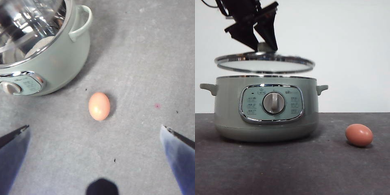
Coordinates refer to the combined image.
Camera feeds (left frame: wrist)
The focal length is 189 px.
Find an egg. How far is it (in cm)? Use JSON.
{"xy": [99, 106], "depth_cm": 36.7}
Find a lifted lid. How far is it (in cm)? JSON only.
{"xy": [17, 22], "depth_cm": 45.4}
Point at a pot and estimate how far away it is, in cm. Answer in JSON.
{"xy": [46, 64], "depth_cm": 35.1}
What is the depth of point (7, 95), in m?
0.48
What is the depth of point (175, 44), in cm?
42.4
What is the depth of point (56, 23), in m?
0.46
